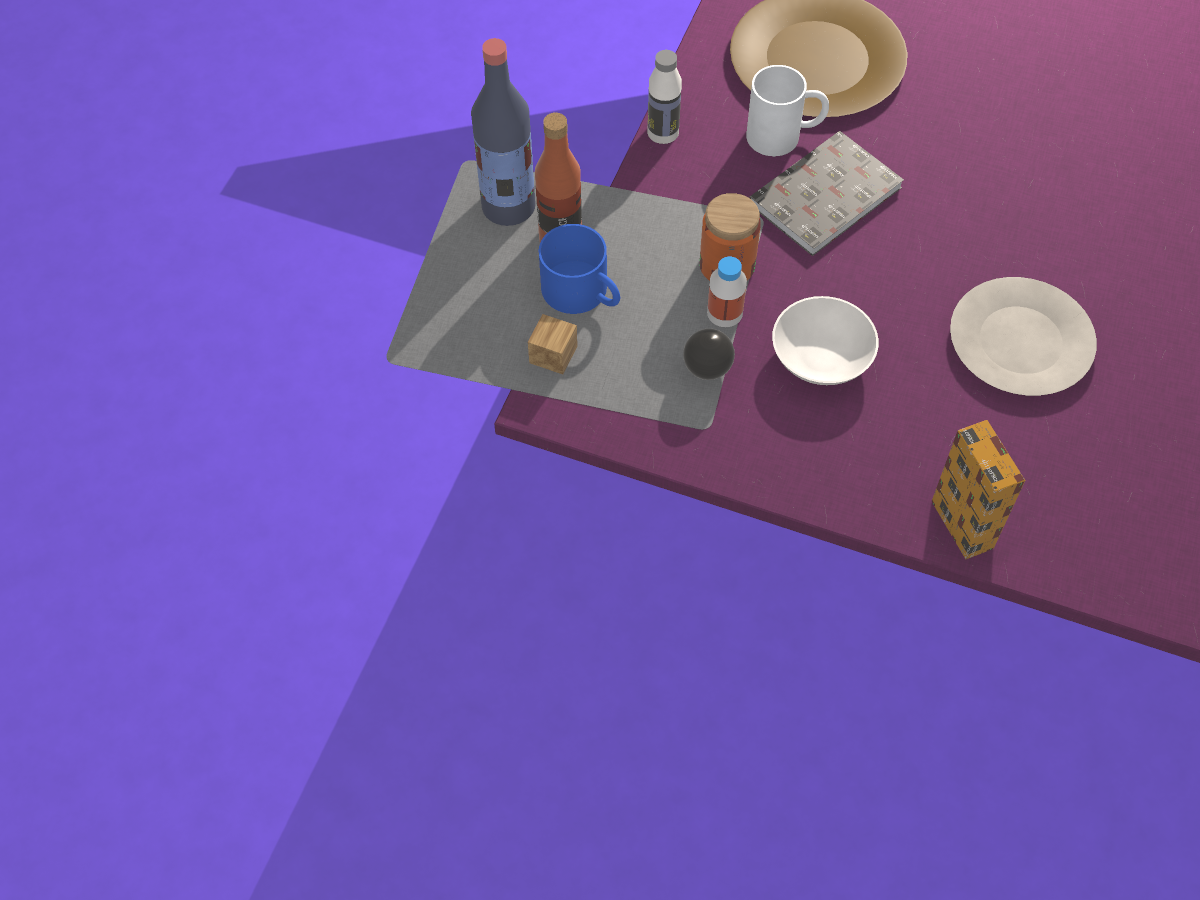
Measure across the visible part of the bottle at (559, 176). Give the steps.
Actual span ≈ 5.9 cm
Edges: (535, 178), (580, 176)
Span in the image = √((580 - 535)² + (178 - 176)²) = 45 px
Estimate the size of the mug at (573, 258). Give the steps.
Actual span ≈ 11.9 cm
Edges: (566, 224), (584, 311)
Span in the image = √((584 - 566)² + (311 - 224)²) = 89 px
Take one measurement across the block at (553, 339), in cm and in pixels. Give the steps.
Actual span ≈ 6.4 cm
Edges: (544, 367), (560, 320)
Span in the image = √((560 - 544)² + (367 - 320)²) = 50 px
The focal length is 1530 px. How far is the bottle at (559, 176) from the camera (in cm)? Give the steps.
Distance from the camera = focal length · actual span / span in the image = 1530 · 5.9 / 45 = 200.6 cm
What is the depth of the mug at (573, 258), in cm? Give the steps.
Distance from the camera = focal length · actual span / span in the image = 1530 · 11.9 / 89 = 204.6 cm
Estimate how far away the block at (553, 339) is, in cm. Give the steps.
Distance from the camera = focal length · actual span / span in the image = 1530 · 6.4 / 50 = 195.8 cm
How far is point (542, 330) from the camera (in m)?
1.99
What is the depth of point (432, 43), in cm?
353.9
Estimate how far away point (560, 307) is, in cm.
205.4
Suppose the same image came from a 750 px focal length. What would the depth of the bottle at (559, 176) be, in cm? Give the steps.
Distance from the camera = focal length · actual span / span in the image = 750 · 5.9 / 45 = 98.3 cm
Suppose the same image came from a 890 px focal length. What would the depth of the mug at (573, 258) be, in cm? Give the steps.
Distance from the camera = focal length · actual span / span in the image = 890 · 11.9 / 89 = 119.0 cm
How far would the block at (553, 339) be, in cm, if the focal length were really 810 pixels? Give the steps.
Distance from the camera = focal length · actual span / span in the image = 810 · 6.4 / 50 = 103.7 cm
